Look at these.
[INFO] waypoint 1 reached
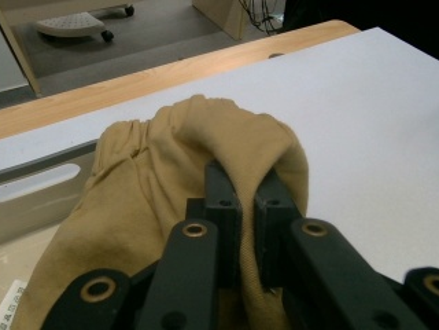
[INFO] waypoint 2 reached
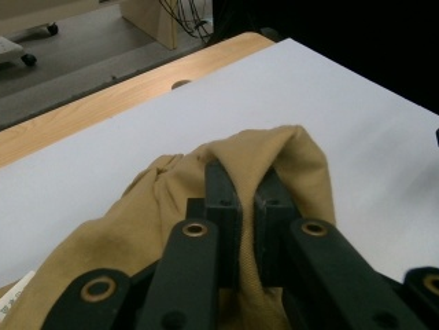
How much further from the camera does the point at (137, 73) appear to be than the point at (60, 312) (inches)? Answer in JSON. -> {"estimate_in": 59.2}
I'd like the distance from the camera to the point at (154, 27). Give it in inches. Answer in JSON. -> {"estimate_in": 68.9}
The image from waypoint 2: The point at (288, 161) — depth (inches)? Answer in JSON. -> {"estimate_in": 4.7}
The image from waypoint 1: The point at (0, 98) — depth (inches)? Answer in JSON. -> {"estimate_in": 50.3}
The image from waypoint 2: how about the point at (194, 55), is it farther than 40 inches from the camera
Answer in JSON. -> {"estimate": false}
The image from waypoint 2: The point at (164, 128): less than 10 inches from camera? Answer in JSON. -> {"estimate": false}
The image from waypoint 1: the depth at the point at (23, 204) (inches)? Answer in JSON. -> {"estimate_in": 11.0}
